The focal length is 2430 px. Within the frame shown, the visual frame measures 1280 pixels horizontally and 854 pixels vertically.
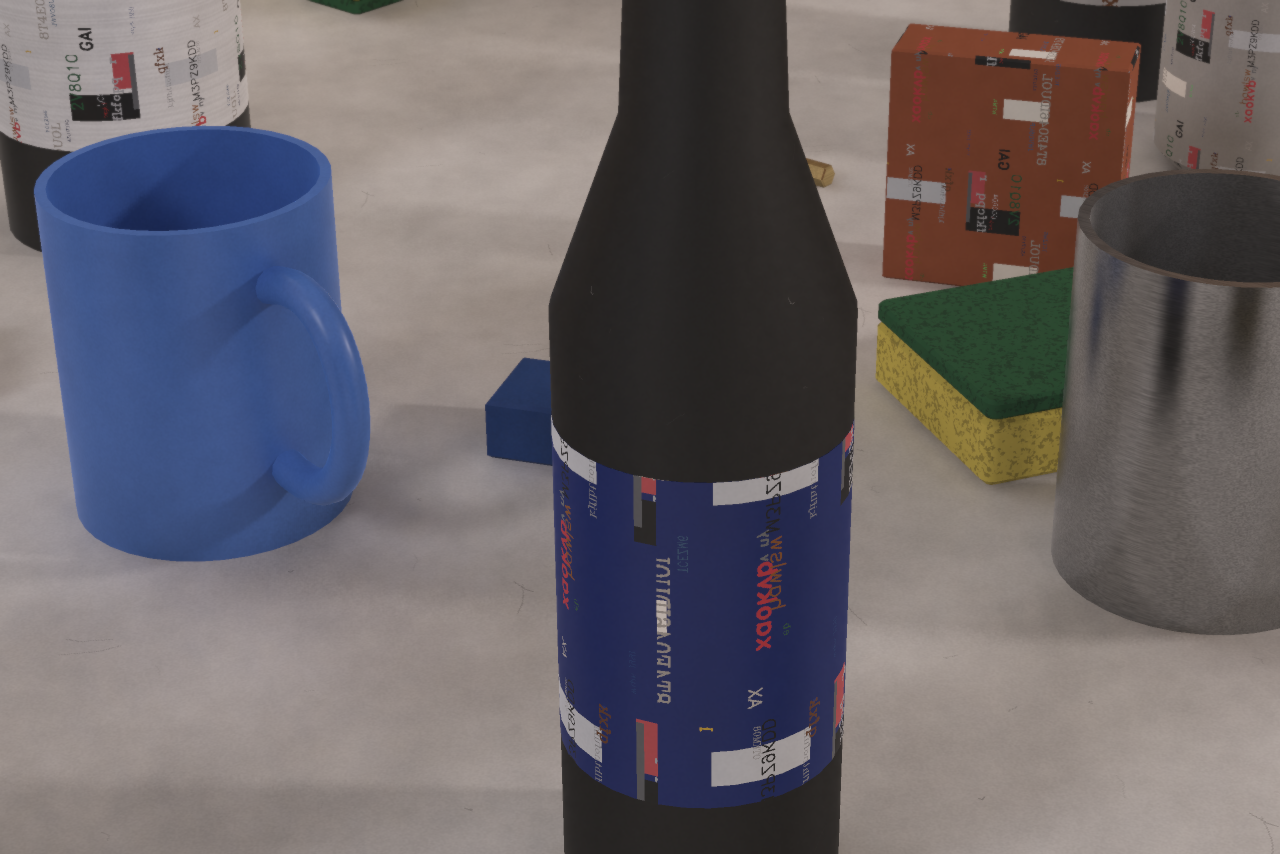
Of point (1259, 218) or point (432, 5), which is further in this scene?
point (432, 5)

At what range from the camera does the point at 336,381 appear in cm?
61.1

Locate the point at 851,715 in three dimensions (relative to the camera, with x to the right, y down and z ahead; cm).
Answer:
(5.1, 7.0, 58.9)

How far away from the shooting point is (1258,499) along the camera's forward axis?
1.972ft

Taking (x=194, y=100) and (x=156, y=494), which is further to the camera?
(x=194, y=100)

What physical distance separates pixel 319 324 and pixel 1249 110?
0.40 metres

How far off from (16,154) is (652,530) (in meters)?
0.44

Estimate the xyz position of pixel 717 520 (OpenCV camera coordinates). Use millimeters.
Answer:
(15, 18, 459)

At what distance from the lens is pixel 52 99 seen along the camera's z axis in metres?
0.81

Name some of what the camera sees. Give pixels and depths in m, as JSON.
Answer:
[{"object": "box", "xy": [999, 149], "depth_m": 0.784}]

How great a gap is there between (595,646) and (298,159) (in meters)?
0.24

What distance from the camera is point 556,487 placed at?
48.2cm

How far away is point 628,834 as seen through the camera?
49.9 cm

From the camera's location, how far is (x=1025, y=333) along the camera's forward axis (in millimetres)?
714

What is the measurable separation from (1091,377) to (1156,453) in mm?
25

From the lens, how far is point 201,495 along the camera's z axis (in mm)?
647

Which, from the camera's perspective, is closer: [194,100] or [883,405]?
[883,405]

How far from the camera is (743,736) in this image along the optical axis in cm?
48.3
